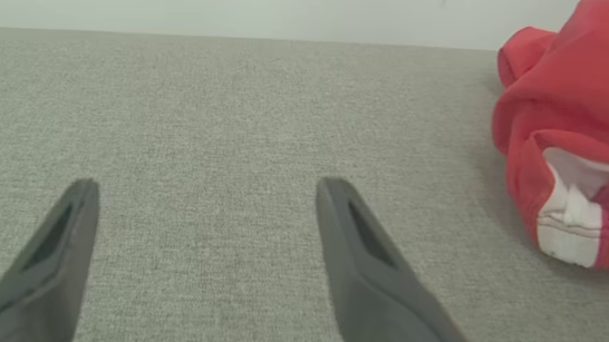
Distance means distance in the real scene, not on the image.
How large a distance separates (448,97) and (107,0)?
0.387 m

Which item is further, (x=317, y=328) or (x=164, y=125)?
(x=164, y=125)

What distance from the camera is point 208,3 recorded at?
58.5cm

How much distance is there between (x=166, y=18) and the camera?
58.3cm

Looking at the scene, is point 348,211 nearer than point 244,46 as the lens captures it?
Yes

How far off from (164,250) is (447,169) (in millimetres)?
156

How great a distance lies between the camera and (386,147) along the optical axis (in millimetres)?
306

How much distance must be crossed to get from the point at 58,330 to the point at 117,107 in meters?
0.249

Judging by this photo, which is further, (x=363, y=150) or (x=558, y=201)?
(x=363, y=150)

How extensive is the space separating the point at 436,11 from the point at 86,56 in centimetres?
41.0

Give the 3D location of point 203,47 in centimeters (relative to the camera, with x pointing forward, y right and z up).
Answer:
(41.0, -7.8, 9.7)

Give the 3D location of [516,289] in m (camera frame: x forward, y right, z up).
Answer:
(0.237, 0.086, -0.049)

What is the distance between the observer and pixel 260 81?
36.1 centimetres

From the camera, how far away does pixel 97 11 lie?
56.6 centimetres

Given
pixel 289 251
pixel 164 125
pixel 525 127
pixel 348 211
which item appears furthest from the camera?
pixel 164 125

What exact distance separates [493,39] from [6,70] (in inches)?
20.85

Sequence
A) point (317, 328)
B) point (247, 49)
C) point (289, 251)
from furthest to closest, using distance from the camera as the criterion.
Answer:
point (247, 49), point (289, 251), point (317, 328)

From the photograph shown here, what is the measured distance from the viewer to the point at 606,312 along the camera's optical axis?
0.236m

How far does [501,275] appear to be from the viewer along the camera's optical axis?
241 millimetres

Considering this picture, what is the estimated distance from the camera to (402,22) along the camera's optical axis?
2.079ft

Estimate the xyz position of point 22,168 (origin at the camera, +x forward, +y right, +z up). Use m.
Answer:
(0.249, -0.141, 0.002)

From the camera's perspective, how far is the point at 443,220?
26.3 centimetres

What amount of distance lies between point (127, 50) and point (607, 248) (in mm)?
319
